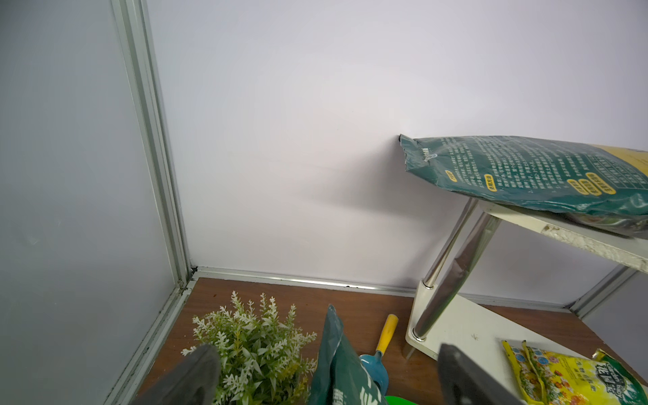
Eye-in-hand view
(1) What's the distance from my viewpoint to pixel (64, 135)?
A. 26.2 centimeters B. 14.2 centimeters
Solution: A
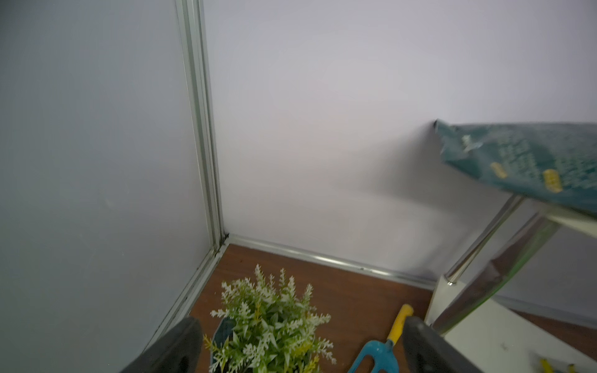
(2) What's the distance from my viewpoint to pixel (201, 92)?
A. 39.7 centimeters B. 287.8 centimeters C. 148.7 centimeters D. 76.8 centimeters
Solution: A
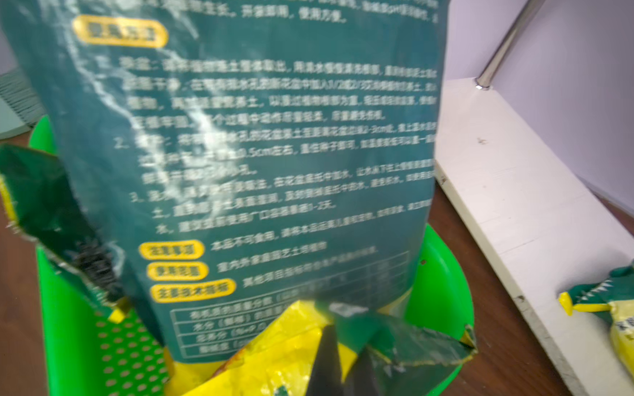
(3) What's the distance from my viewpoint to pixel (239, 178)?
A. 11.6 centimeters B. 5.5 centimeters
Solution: A
